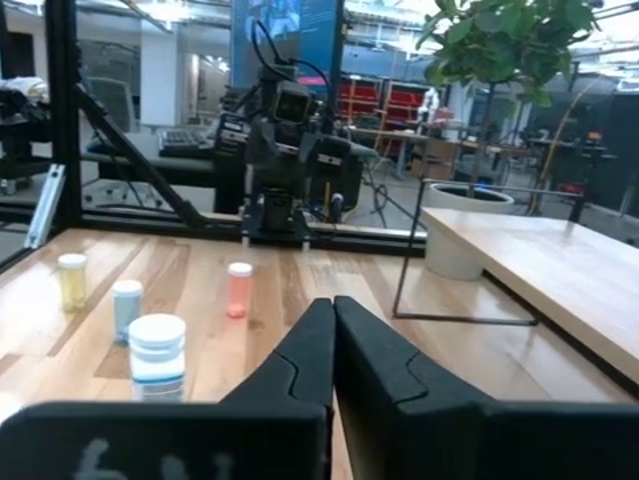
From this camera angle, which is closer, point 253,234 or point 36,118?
point 253,234

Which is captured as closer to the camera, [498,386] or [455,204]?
[498,386]

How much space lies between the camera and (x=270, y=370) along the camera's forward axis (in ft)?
0.220

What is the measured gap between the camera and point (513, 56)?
1.986 feet

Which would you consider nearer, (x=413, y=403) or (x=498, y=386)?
(x=413, y=403)

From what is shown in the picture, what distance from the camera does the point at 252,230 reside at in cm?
81.2

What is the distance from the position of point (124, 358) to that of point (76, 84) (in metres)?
0.520

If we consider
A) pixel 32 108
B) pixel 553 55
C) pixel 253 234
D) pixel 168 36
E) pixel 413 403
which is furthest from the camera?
pixel 168 36

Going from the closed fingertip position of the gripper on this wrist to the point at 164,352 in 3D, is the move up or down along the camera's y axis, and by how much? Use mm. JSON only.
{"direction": "down", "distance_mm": 62}

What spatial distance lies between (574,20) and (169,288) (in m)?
0.665

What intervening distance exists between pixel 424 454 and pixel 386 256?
2.642 ft

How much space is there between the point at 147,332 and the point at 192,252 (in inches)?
17.53

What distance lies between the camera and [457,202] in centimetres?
73.7

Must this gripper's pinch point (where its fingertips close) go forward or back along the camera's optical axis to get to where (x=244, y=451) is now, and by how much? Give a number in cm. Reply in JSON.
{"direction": "back", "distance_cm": 7.5}

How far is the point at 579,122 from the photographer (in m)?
4.748

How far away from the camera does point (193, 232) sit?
32.09 inches

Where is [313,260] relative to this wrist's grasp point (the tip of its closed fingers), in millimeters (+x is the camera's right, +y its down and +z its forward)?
(-15, 18, 660)

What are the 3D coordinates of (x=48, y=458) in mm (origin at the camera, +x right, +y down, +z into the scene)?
(-22, 18, 33)

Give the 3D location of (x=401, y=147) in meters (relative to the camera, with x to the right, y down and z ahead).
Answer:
(0.824, -0.940, 4.426)

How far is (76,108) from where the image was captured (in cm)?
71.1

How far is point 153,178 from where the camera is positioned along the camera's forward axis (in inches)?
30.02

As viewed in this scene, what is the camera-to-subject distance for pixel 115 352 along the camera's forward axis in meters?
0.434

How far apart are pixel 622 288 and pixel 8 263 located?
0.733 meters

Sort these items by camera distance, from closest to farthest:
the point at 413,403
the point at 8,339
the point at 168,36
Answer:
1. the point at 413,403
2. the point at 8,339
3. the point at 168,36

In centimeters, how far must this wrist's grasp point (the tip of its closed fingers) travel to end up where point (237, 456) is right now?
7.6

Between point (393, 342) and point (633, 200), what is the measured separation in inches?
201.13

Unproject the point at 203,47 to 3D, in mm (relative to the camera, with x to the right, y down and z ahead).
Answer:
(-1114, -1833, 4007)
